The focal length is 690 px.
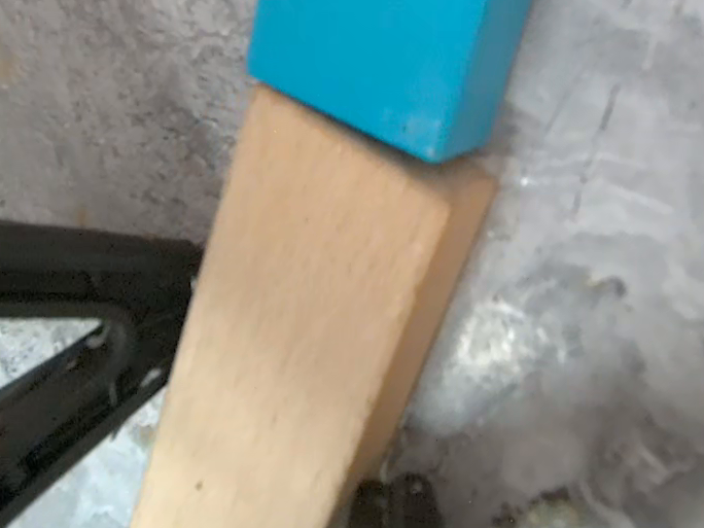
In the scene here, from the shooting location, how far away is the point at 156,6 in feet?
0.360

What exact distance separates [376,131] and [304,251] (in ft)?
0.056

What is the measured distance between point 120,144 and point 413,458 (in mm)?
69

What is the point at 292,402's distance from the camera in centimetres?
9.0

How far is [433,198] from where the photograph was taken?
0.242ft

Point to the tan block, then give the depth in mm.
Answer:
(293, 374), 89 mm

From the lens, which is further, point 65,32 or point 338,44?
point 65,32

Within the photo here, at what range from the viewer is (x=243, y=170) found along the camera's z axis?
86 millimetres

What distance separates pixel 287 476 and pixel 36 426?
0.114 feet

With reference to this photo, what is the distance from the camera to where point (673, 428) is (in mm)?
81

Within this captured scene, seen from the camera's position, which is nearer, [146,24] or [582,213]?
[582,213]

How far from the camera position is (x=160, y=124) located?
4.54 inches

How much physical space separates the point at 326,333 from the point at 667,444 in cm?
4.1

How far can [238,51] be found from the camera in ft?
0.338

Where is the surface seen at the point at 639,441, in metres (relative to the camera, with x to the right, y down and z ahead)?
(0.034, 0.019, 0.084)

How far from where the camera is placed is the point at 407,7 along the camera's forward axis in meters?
0.069

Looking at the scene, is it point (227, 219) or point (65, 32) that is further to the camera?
point (65, 32)

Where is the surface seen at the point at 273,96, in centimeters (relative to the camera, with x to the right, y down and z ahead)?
(-0.9, -1.9, 8.1)
